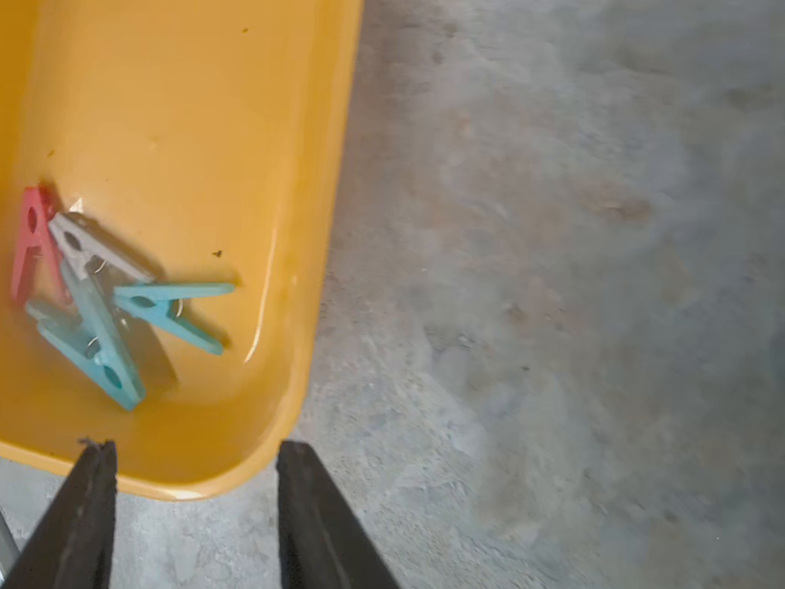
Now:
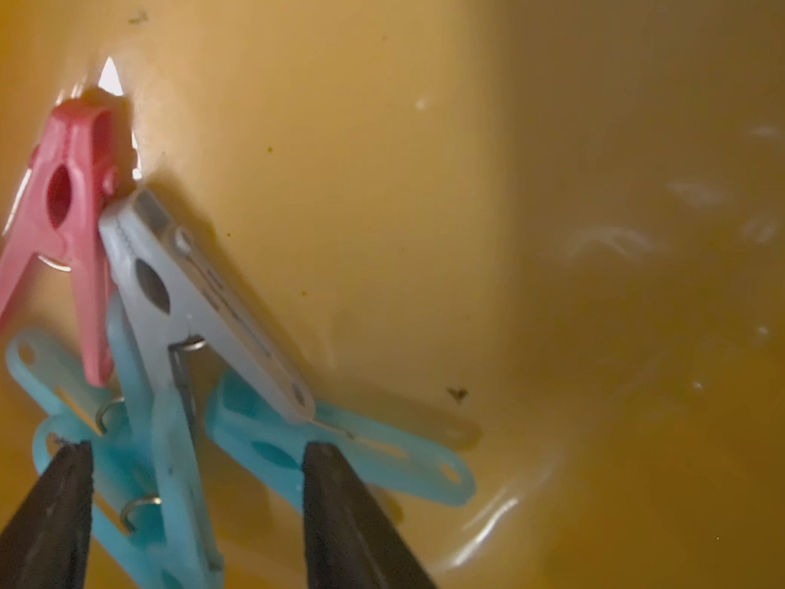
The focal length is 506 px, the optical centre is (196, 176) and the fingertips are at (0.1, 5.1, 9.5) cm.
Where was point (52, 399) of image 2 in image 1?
[44, 315]
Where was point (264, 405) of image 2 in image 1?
[133, 280]
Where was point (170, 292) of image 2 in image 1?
[80, 240]
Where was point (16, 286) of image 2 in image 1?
[23, 267]
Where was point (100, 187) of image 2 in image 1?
[46, 211]
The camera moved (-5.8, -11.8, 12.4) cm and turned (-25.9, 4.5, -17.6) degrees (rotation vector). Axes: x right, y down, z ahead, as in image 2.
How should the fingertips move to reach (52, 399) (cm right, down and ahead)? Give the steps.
Match in image 1: (44, 315)
Lens distortion: small
With the camera's turn undone = (44, 315) rotated by (25.9, -4.5, 17.6) degrees = (-1, 25)
Shift in y = 25 - 399 = -374 px
Pixels from centre = 25 - 176 = -151 px
Depth = (focal length * move down - pixels from centre * move ahead) / shift = (506 * (-11.8) - (-151) * 12.4) / (-374) = (-5970.8 - (-1872.4)) / (-374) = -4098.4 / (-374) = 11.0 cm
Right of the camera ≈ -3.1 cm
Down from the camera ≈ 4.5 cm
From the fingertips = (right, down, depth) - fingertips = (-3.1, 4.5, 11.0) - (0.1, 5.1, 9.5) = (-3.2, -0.6, 1.5) cm
Would the fingertips close on that exact spot? no
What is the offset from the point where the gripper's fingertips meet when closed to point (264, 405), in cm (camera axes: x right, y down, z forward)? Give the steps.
Match in image 1: (133, 280)
Lens distortion: small
With the camera's turn undone = (133, 280) rotated by (25.9, -4.5, 17.6) degrees = (97, 19)
Shift in y = 19 - 405 = -386 px
Pixels from centre = 19 - 176 = -157 px
Depth = (focal length * move down - pixels from centre * move ahead) / shift = (506 * (-11.8) - (-157) * 12.4) / (-386) = (-5970.8 - (-1946.8)) / (-386) = -4024 / (-386) = 10.4 cm
Right of the camera ≈ 1.4 cm
Down from the camera ≈ 4.4 cm
From the fingertips = (right, down, depth) - fingertips = (1.4, 4.4, 10.4) - (0.1, 5.1, 9.5) = (1.3, -0.7, 0.9) cm
Would the fingertips close on that exact spot? maybe
